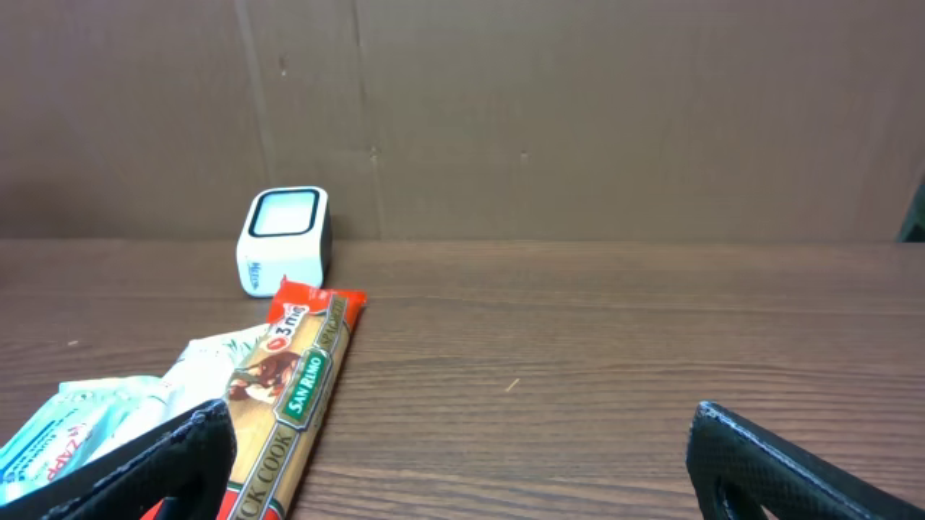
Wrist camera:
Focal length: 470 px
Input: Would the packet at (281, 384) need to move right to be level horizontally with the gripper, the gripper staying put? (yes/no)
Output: yes
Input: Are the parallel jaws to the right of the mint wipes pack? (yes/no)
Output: yes
